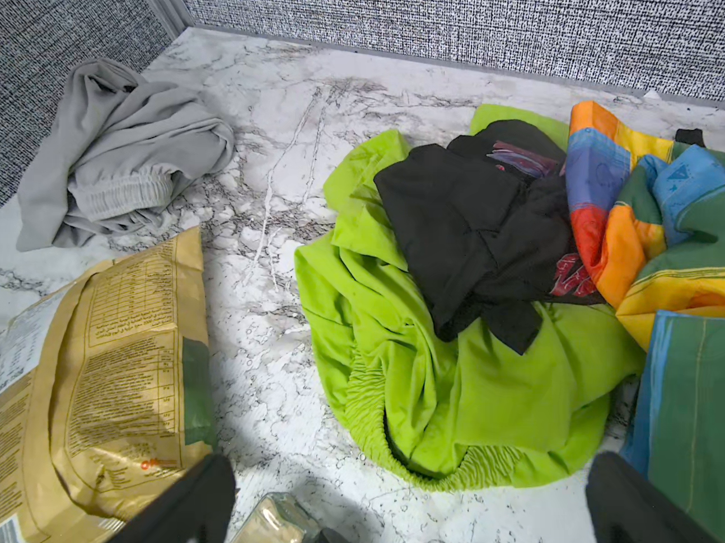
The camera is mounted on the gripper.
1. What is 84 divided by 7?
84 divided by 7 is 12.
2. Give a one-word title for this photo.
Laundry
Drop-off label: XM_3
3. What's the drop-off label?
XM_3
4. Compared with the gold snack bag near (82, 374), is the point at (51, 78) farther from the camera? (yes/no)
Yes
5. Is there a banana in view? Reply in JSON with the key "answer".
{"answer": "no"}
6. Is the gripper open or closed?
It is open
